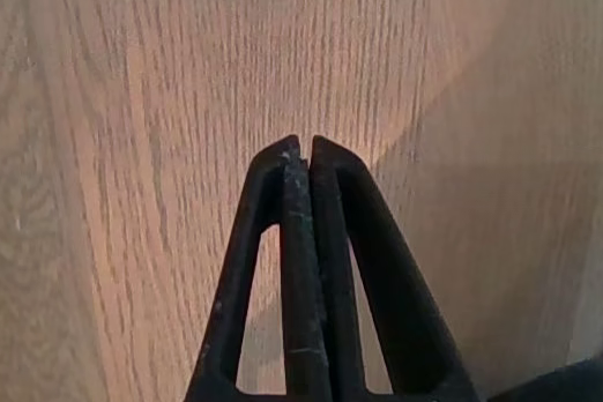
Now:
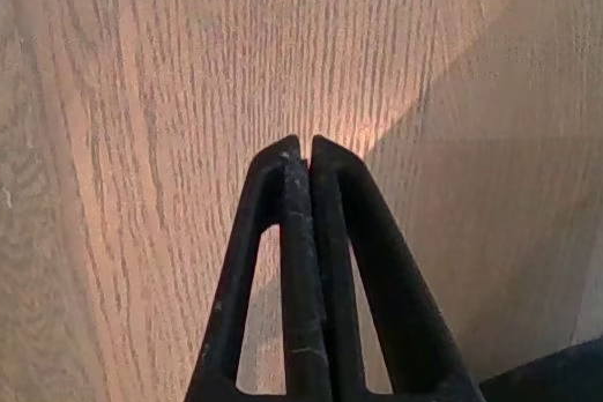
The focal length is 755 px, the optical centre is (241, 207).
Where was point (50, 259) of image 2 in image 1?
[56, 281]
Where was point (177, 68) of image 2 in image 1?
[181, 96]
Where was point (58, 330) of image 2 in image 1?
[63, 353]
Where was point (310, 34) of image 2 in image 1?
[307, 63]
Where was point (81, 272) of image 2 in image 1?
[86, 294]
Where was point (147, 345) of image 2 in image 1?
[149, 368]
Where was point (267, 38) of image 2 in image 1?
[266, 67]
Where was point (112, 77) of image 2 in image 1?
[119, 104]
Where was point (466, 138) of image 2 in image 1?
[457, 162]
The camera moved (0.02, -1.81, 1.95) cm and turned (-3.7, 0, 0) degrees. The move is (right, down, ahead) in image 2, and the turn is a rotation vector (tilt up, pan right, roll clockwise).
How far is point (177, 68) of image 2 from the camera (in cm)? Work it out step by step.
Same point in image 1: (181, 96)
Lens distortion: small
With the camera's turn undone = (181, 96) rotated by (3.7, 0, 0) degrees = (180, 46)
Shift in y = 46 - 68 = -22 px
Pixels from centre = 46 - 207 = -161 px
Depth = (focal length · move down - pixels from centre · move ahead) / shift = (755 · (-1.81) - (-161) · 1.95) / (-22) = (-1366.55 - (-313.95)) / (-22) = -1052.6 / (-22) = 47.8 cm
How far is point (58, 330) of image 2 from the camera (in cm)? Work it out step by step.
Same point in image 1: (63, 353)
Lens distortion: small
With the camera's turn undone = (63, 353) rotated by (3.7, 0, 0) degrees = (65, 303)
Shift in y = 303 - 330 = -27 px
Pixels from centre = 303 - 207 = 96 px
Depth = (focal length · move down - pixels from centre · move ahead) / shift = (755 · (-1.81) - 96 · 1.95) / (-27) = (-1366.55 - 187.2) / (-27) = -1553.75 / (-27) = 57.5 cm
